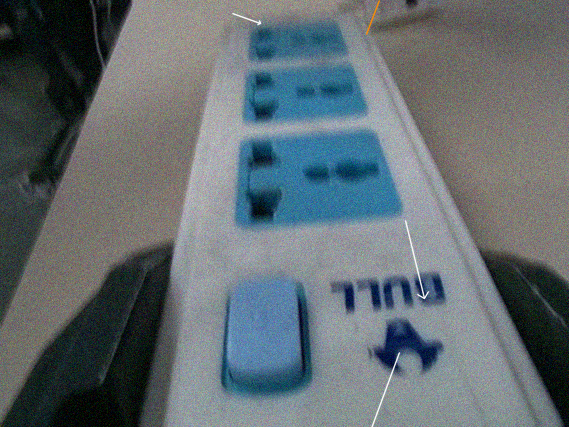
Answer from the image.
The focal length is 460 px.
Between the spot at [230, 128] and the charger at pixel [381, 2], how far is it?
about 18.3 centimeters
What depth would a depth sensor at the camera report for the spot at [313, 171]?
about 10.1 centimeters
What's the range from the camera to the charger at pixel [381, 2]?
about 25.6 centimeters
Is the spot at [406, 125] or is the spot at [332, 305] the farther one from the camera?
the spot at [406, 125]
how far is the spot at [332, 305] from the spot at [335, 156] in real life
about 4.1 centimeters
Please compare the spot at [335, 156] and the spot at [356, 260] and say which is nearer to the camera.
the spot at [356, 260]
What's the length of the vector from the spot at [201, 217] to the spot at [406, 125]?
about 5.5 centimeters
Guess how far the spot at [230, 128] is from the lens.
about 11.5 centimeters
